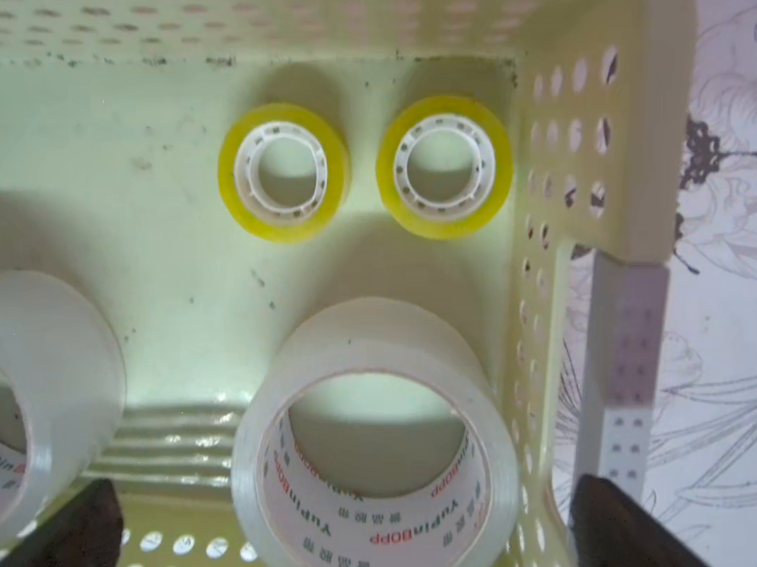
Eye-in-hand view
Prompt: After going 0.3 m forward, am I still short of the pale yellow-green storage box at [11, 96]? (yes/no)
Response: no

Prompt: how far left right up down to get on the pale yellow-green storage box
Response: left 0.143 m and up 0.049 m

